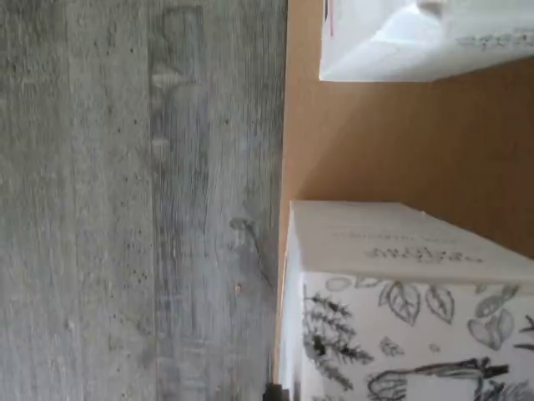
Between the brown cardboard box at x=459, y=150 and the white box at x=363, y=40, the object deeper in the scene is the brown cardboard box.
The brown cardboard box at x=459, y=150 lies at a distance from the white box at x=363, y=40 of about 0.16 meters.
